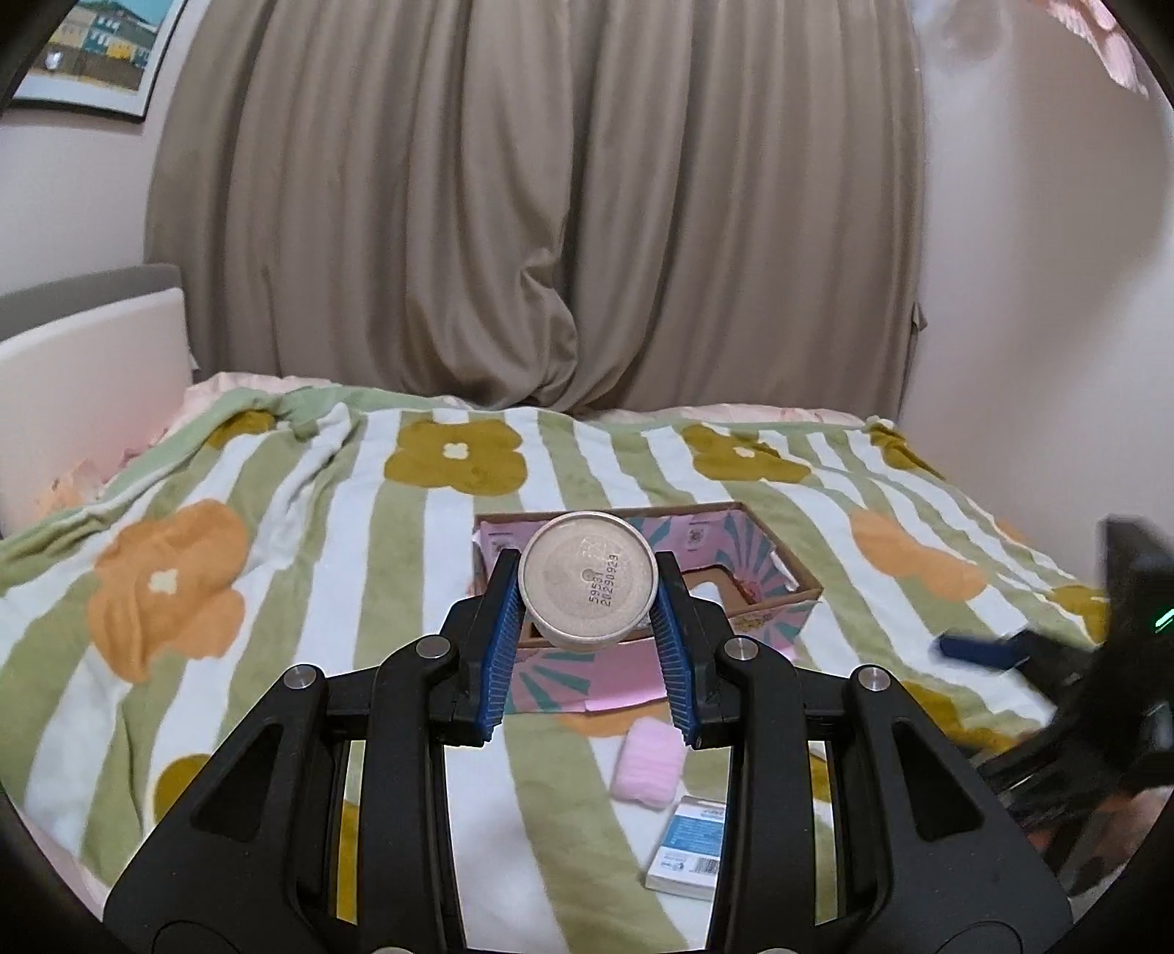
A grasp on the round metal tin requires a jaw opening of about 33 mm.
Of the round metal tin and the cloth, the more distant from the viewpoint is the cloth.
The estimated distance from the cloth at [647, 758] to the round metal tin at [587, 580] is 306 mm.
